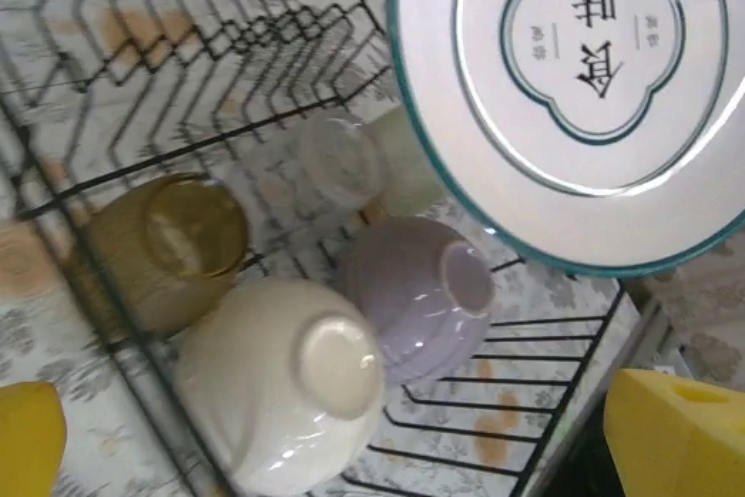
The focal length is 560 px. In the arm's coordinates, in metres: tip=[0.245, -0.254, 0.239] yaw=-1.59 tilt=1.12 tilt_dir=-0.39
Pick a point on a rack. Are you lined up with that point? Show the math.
Rack: pixel (211, 49)
Spot straight below the gripper: (36, 483)
Error right in the image ≈ 0.052 m
Error up in the image ≈ 0.293 m
Image right, in the arm's axes = (cos(yaw), sin(yaw)) = (cos(-1.59), sin(-1.59)) = (-0.019, -1.000)
Image up, in the arm's axes = (-sin(yaw), cos(yaw)) = (1.000, -0.019)
Move = error right × image right + error up × image up = 0.052 × (-0.019, -1.000) + 0.293 × (1.000, -0.019) = (0.292, -0.058) m
Goal = tip + move = (0.245, -0.254) + (0.292, -0.058) = (0.537, -0.312) m
Distance to move = √(0.292² + (-0.058)²) = 0.298 m
Lined up (within 0.02 m)? 0.298 ≥ 0.02, so no
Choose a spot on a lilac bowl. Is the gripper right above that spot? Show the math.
Lilac bowl: pixel (420, 284)
Spot straight below the gripper: (36, 483)
Error right in the image ≈ 0.171 m
Error up in the image ≈ 0.107 m
Image right, in the arm's axes = (cos(yaw), sin(yaw)) = (cos(-1.59), sin(-1.59)) = (-0.019, -1.000)
Image up, in the arm's axes = (-sin(yaw), cos(yaw)) = (1.000, -0.019)
Move = error right × image right + error up × image up = 0.171 × (-0.019, -1.000) + 0.107 × (1.000, -0.019) = (0.104, -0.173) m
Goal = tip + move = (0.245, -0.254) + (0.104, -0.173) = (0.349, -0.427) m
Distance to move = √(0.104² + (-0.173)²) = 0.202 m
Lined up (within 0.02 m)? 0.202 ≥ 0.02, so no
